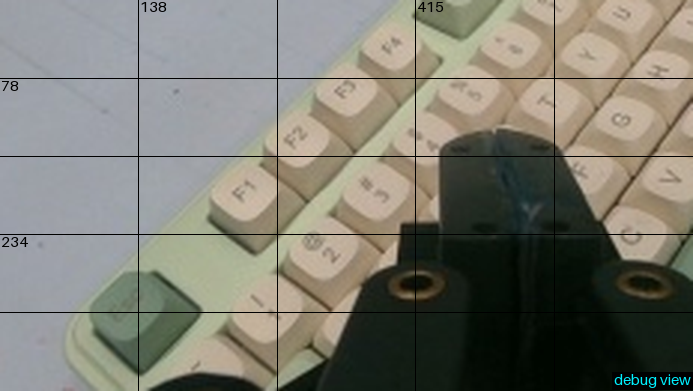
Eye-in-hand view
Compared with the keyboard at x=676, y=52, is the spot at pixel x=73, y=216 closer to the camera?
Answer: Nope
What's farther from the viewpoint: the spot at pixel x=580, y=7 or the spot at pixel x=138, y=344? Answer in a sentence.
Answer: The spot at pixel x=580, y=7 is more distant.
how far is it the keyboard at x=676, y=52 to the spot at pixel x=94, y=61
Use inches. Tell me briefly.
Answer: About 8.9 inches apart.
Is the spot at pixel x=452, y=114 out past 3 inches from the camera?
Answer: Yep
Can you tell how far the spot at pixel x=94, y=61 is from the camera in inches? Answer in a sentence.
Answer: I'd say 11.3 inches.
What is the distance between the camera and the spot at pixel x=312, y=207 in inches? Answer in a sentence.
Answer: It's about 6.7 inches away.
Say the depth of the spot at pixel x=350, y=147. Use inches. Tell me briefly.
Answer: Roughly 7.0 inches from the viewpoint.
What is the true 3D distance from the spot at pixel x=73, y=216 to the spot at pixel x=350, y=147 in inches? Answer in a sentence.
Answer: I get 4.4 inches.
